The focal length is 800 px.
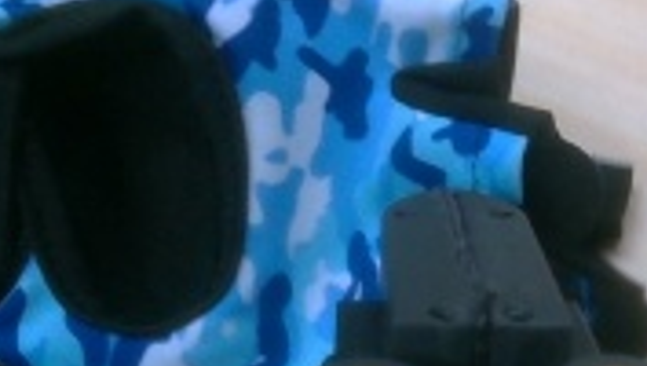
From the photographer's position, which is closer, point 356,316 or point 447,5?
point 356,316

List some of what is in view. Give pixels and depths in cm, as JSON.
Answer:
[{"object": "glove", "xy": [330, 129], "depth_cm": 11.6}]

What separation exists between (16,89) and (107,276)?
29 millimetres

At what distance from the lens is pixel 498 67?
116 millimetres

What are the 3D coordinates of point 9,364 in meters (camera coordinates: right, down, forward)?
(-0.052, 0.030, 0.134)

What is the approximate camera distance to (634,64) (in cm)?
19.3

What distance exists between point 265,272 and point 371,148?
2.3 cm

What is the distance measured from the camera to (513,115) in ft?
0.343

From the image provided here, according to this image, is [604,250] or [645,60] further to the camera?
[645,60]

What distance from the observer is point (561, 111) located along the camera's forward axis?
19.4 centimetres

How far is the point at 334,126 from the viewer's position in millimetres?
116

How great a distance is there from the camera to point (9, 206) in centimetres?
11.8

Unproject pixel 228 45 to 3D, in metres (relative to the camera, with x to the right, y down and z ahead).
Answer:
(-0.013, -0.019, 0.114)

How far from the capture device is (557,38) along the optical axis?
0.206 metres

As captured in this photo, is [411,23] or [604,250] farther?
[604,250]

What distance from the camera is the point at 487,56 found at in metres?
0.115

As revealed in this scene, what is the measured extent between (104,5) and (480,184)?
0.055m
